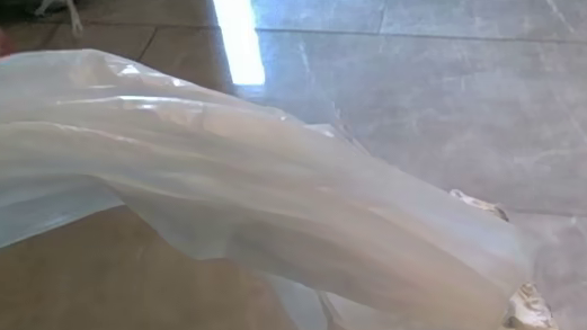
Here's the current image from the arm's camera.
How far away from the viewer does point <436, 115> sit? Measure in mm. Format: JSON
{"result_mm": 1156}

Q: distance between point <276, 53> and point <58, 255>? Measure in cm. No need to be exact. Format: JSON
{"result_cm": 53}

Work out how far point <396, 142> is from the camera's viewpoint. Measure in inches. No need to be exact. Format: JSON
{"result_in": 44}

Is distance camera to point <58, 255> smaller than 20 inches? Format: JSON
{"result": false}

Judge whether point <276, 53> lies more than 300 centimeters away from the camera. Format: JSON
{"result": false}

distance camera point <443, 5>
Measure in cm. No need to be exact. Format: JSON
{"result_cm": 139}

